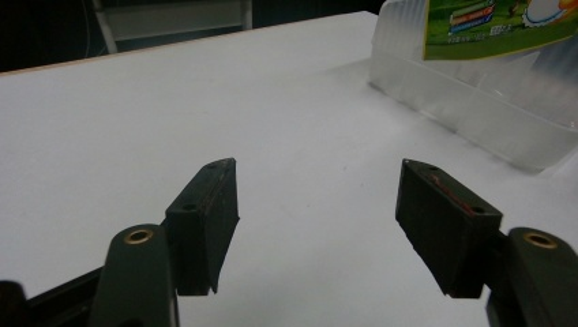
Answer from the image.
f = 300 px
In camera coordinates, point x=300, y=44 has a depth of 0.461m.
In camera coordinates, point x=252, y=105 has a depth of 0.324m.
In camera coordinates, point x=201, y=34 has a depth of 1.633m.
